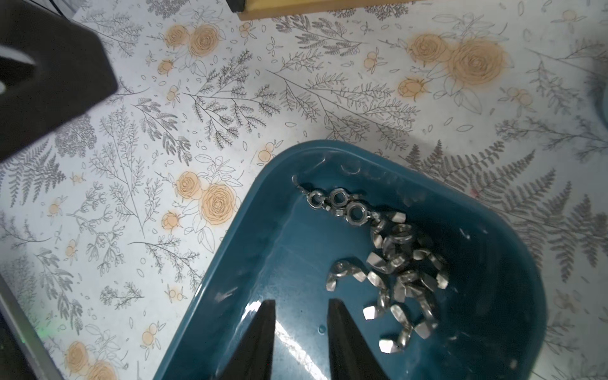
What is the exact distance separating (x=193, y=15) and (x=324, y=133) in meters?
0.221

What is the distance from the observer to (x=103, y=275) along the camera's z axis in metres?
0.228

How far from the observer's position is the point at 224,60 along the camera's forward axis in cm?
24.0

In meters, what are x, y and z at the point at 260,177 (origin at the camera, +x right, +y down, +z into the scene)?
(-0.026, -0.007, 0.137)

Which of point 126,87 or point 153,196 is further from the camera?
point 126,87

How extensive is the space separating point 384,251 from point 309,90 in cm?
15.6

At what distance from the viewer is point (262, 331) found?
2.87 inches

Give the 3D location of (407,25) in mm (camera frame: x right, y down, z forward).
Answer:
(101, -145, 201)

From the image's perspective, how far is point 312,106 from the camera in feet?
0.686

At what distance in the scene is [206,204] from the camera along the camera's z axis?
0.712 ft

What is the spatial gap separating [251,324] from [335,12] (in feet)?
0.865

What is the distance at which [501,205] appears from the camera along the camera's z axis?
0.165 metres

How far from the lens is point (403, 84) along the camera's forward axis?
194 mm

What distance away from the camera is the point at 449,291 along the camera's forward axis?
157mm

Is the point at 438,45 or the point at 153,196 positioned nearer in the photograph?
the point at 438,45

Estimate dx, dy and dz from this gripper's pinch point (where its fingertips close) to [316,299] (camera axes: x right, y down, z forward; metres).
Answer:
(0.012, 0.035, 0.083)

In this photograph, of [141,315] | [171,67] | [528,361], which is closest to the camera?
[528,361]

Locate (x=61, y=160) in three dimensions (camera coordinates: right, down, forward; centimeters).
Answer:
(-29.9, -3.5, 26.6)

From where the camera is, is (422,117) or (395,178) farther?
(422,117)

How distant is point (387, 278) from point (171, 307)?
0.663 feet

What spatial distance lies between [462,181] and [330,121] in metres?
0.121

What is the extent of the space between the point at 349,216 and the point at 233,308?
0.398ft

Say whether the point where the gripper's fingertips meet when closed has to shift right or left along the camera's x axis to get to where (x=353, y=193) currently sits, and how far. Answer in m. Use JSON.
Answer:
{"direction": "right", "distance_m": 0.044}

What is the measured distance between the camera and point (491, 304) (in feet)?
0.407

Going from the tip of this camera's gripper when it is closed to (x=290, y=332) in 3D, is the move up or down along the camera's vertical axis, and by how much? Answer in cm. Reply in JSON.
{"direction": "down", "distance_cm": 6.0}

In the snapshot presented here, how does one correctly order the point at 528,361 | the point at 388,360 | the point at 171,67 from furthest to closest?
1. the point at 171,67
2. the point at 388,360
3. the point at 528,361

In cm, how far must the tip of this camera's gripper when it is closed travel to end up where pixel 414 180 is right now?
8.7
